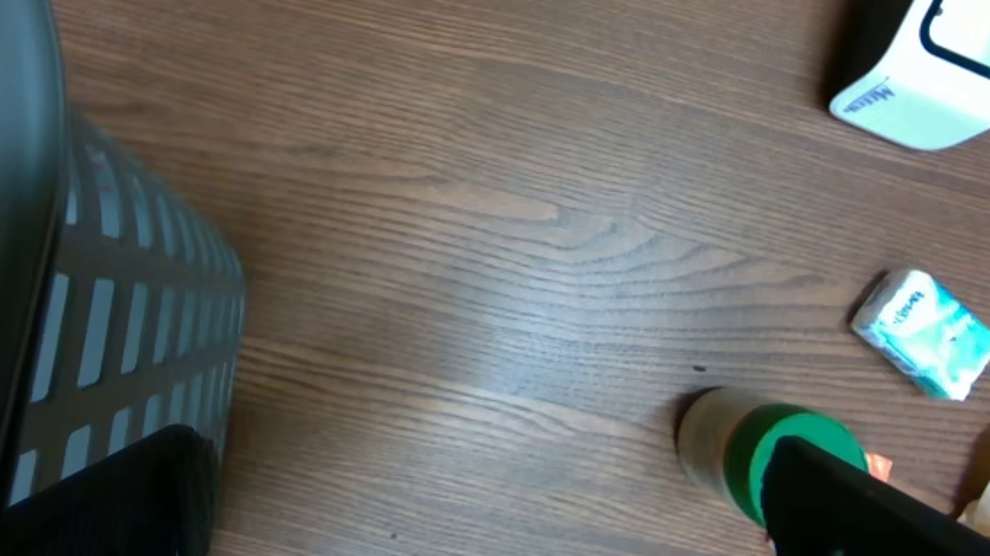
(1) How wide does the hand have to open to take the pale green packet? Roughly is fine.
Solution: About 6 cm.
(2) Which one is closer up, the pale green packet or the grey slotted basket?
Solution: The grey slotted basket.
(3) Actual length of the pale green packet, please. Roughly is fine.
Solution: About 8 cm.
